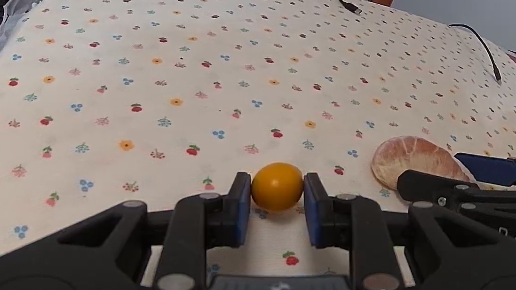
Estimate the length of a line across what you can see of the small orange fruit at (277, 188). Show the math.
Actual size ≈ 2.1 cm
Edges: (277, 162), (277, 211)
Size in the image = 211 − 162 = 49 px
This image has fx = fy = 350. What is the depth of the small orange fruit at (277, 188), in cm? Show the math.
Depth = focal length × actual size ÷ size in the image = 350 × 2.1 ÷ 49 = 15.0 cm
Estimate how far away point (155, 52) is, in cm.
24.9
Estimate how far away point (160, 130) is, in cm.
18.9
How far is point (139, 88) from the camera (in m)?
0.212
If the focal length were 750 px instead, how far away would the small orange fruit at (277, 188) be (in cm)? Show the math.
Depth = focal length × actual size ÷ size in the image = 750 × 2.1 ÷ 49 = 32.1 cm
